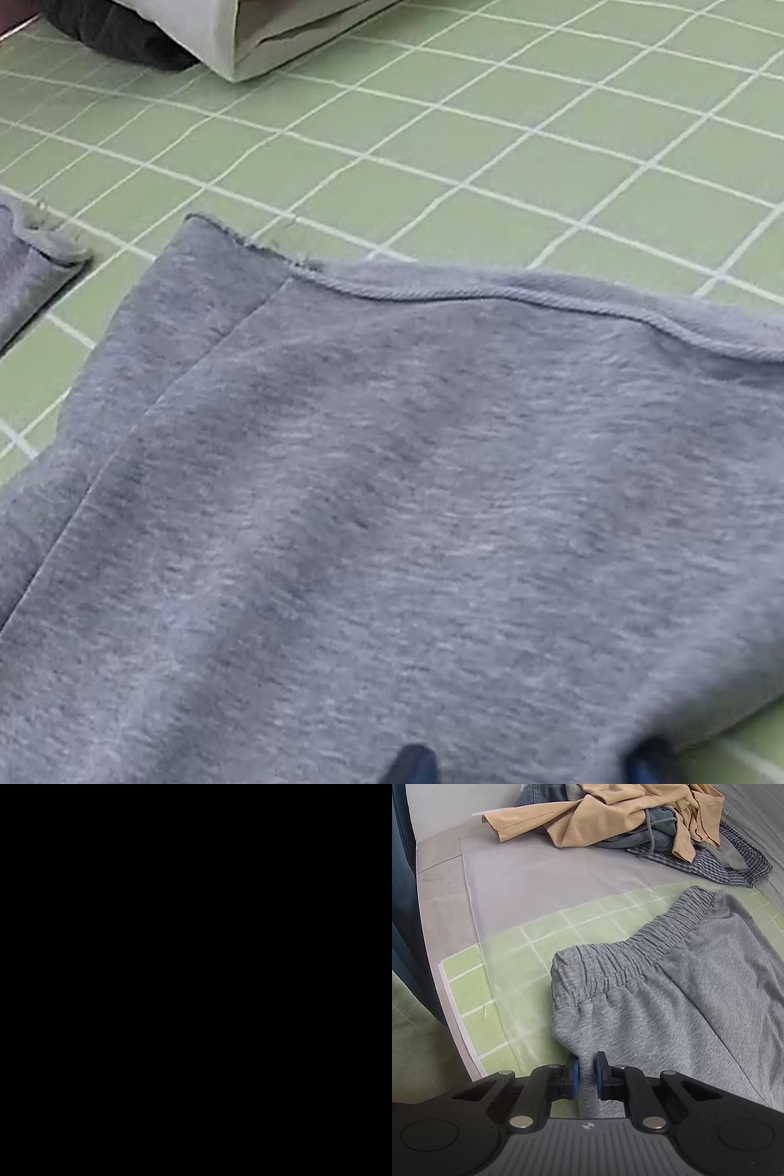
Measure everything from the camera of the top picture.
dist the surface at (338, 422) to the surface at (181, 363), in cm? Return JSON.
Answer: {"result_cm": 5.1}
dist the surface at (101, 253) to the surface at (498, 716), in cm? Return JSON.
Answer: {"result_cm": 22.9}
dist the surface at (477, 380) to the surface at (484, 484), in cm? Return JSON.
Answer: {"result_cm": 3.0}
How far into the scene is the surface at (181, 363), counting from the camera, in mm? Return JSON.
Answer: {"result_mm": 241}
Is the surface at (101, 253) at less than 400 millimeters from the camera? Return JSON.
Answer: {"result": true}
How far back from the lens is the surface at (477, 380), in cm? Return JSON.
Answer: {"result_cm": 22.2}
